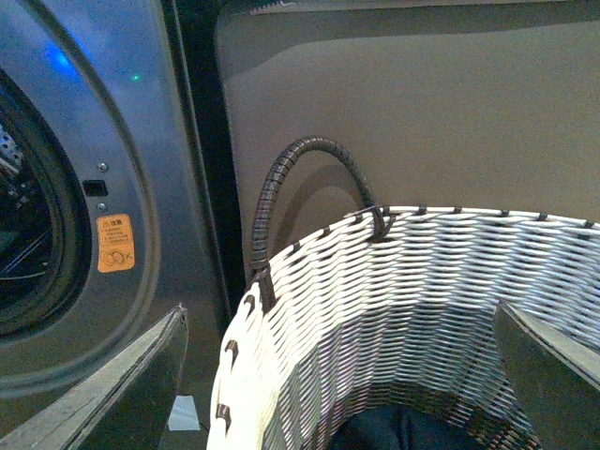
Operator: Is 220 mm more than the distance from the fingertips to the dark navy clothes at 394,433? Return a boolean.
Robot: False
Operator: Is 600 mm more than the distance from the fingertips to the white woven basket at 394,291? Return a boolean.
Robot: True
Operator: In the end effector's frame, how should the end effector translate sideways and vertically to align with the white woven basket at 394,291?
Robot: 89 mm to the right; 182 mm down
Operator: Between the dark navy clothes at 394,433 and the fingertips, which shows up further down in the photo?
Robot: The dark navy clothes at 394,433
